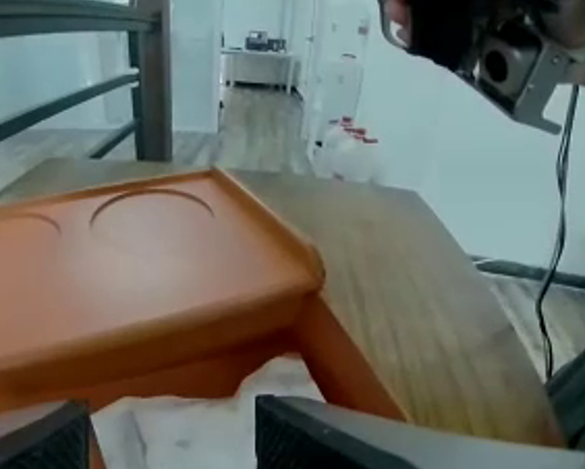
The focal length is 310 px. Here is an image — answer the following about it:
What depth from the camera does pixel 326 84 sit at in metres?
2.69

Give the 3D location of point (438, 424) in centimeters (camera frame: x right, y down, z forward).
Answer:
(10.5, 12.2, 19.8)

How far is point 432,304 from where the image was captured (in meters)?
0.29

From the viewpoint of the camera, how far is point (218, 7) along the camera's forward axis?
10.494ft

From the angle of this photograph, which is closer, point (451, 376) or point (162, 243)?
point (162, 243)

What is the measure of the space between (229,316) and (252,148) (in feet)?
10.75

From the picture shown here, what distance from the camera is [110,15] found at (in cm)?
68.4

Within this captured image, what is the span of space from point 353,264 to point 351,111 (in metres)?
2.57

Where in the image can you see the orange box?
[353, 357]

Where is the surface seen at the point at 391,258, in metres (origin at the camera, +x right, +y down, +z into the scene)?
(0.102, 0.024, 0.339)

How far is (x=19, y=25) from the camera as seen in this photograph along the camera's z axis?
353 mm

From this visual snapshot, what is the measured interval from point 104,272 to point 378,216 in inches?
13.31

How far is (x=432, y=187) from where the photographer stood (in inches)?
71.71

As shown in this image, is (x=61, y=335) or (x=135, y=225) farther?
(x=135, y=225)

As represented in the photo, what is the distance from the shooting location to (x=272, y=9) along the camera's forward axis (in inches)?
274.59

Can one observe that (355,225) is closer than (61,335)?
No

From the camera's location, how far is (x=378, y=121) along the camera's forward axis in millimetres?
2188

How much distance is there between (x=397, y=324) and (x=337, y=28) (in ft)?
10.37
